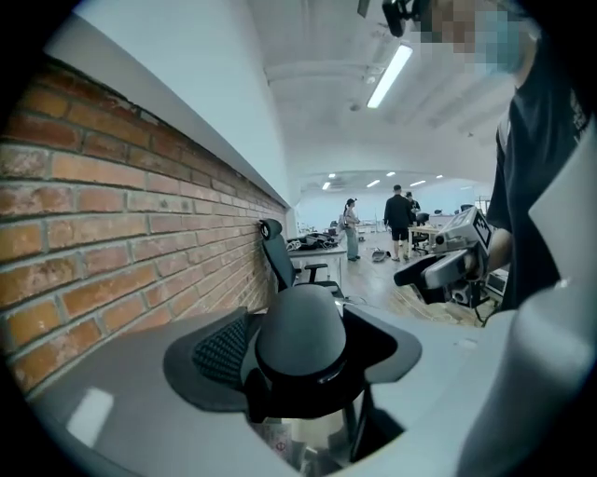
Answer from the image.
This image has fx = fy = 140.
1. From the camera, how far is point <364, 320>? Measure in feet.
0.2ft
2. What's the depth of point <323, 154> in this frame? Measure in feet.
8.6ft
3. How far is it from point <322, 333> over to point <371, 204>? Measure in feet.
19.2ft
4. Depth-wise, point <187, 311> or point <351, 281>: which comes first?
point <187, 311>
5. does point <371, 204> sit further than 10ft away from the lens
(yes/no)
yes
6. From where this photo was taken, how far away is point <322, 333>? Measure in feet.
0.2ft
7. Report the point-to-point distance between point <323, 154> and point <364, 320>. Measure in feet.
10.4ft
